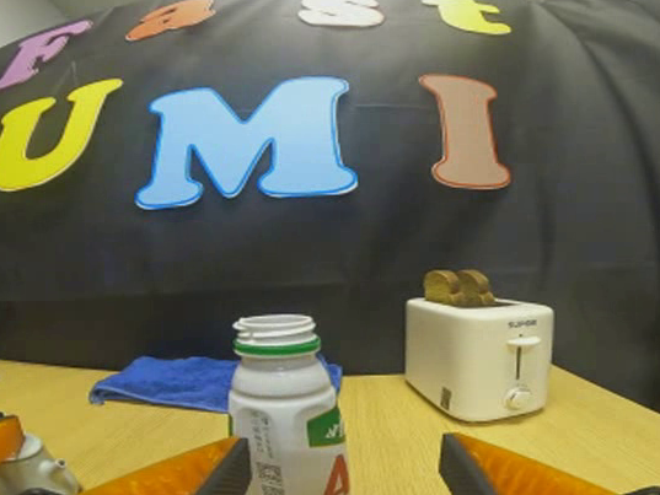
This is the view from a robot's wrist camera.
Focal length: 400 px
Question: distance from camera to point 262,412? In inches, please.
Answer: 6.3in.

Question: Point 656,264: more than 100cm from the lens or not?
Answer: No.

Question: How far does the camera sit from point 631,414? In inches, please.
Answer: 13.0in.

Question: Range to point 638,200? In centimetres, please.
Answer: 61.0cm.

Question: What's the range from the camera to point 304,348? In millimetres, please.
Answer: 170mm.

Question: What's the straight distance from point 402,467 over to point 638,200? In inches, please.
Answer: 27.7in.

